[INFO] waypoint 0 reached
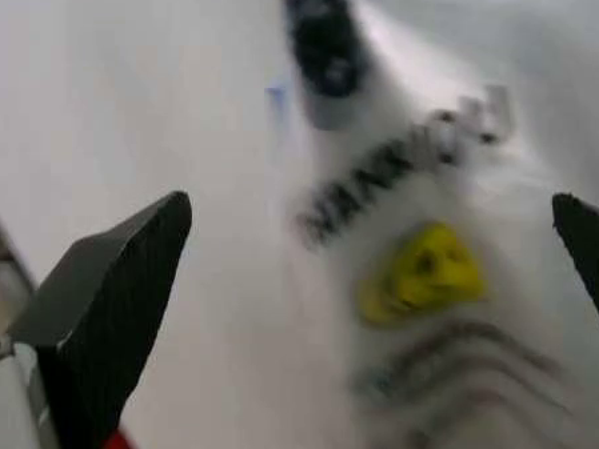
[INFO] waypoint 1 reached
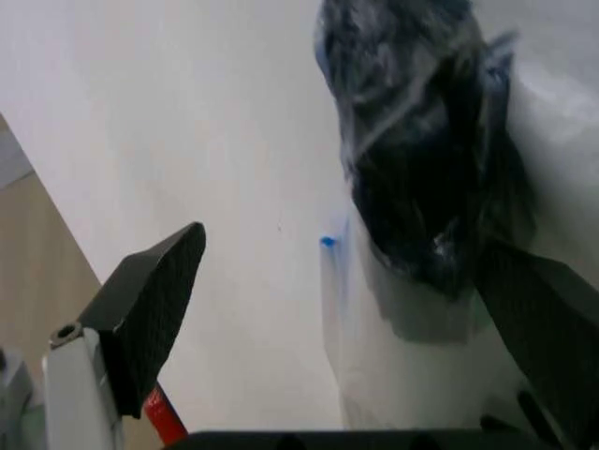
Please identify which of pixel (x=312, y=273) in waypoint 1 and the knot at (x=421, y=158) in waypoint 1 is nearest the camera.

the knot at (x=421, y=158) in waypoint 1

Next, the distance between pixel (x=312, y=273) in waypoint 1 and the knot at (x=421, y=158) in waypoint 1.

approx. 13.4 centimeters

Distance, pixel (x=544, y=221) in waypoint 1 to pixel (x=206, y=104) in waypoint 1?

approx. 21.4 centimeters

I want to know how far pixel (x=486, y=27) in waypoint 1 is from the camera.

approx. 11.0 centimeters

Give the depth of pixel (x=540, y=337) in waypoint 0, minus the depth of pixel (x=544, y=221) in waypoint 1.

18.8 centimeters

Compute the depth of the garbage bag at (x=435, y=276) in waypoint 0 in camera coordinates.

approx. 38.9 centimeters

